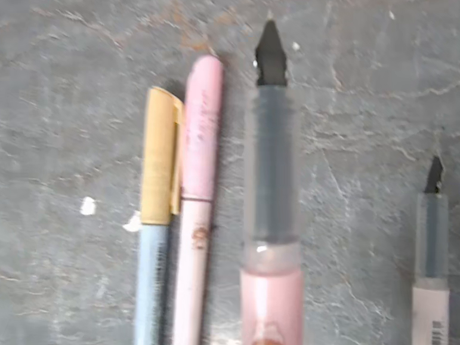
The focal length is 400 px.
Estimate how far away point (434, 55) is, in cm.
15.8
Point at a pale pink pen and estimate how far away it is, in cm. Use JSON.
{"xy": [431, 270], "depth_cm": 14.4}
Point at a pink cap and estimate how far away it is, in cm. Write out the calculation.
Position in the image: (204, 83)
Endpoints: (194, 198), (207, 55)
Span in the image = sqrt((207 - 194)^2 + (198 - 55)^2) = 144 px
Real span: about 5.9 cm
Depth = focal length * real span / span in the image = 400 * 5.9 / 144 = 16.4 cm
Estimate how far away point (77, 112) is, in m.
0.220
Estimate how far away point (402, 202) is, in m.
0.156
